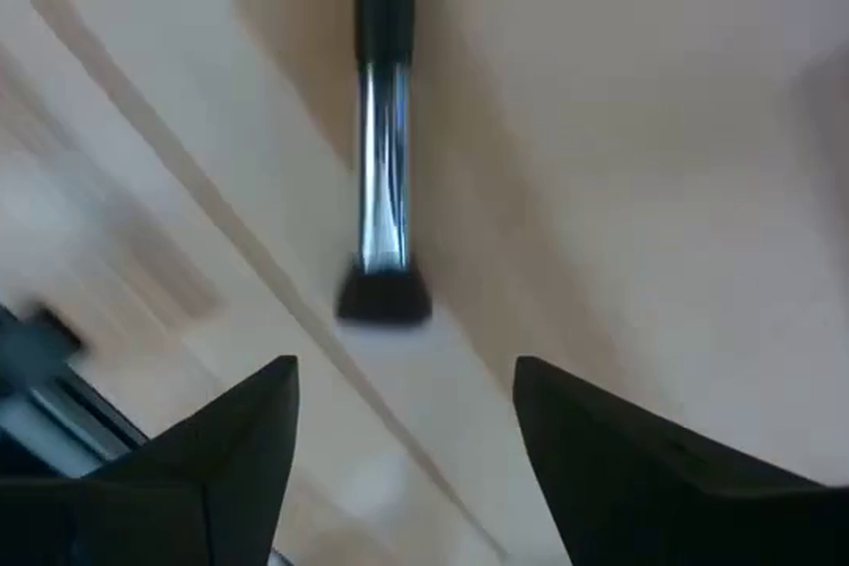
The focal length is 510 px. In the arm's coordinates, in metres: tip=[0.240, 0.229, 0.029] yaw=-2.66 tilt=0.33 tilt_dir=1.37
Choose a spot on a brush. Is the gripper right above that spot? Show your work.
Brush: pixel (381, 294)
Where the gripper would land: (426, 271)
Gap right in the image ≈ -0.012 m
Gap up in the image ≈ -0.010 m
Image right, in the arm's axes = (cos(yaw), sin(yaw)) = (cos(-2.66), sin(-2.66)) = (-0.886, -0.463)
Image up, in the arm's axes = (-sin(yaw), cos(yaw)) = (0.463, -0.886)
Move = gap right × image right + gap up × image up = -0.012 × (-0.886, -0.463) + (-0.010) × (0.463, -0.886) = (0.006, 0.014) m
Goal = tip + move = (0.240, 0.229) + (0.006, 0.014) = (0.246, 0.243) m
Distance to move = √(0.006² + 0.014²) = 0.015 m
Lined up (within 0.02 m)? 0.015 < 0.02, so yes
